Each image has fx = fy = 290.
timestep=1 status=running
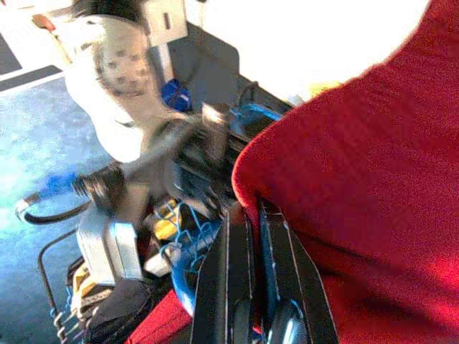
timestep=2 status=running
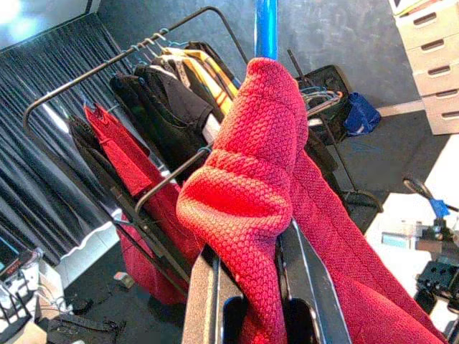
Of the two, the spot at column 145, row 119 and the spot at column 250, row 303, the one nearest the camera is the spot at column 250, row 303.
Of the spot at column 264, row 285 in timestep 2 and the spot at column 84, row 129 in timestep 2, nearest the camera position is the spot at column 264, row 285 in timestep 2.
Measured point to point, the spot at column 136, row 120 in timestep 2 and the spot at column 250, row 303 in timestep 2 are 1028 mm apart.
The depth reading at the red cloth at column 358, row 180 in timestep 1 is 119 mm.
